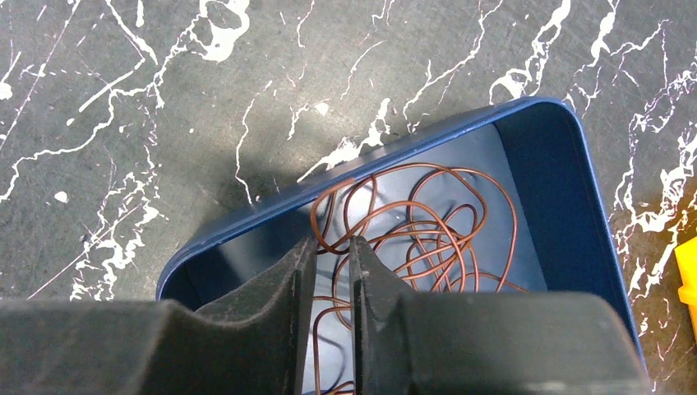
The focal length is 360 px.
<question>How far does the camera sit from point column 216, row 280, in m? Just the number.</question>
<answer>0.176</answer>
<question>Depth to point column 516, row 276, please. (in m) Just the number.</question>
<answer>0.217</answer>
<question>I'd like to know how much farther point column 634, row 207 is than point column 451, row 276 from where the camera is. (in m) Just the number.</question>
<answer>0.031</answer>
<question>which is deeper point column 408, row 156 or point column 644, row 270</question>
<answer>point column 644, row 270</answer>
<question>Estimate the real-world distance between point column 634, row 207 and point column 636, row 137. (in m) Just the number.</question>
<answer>0.046</answer>
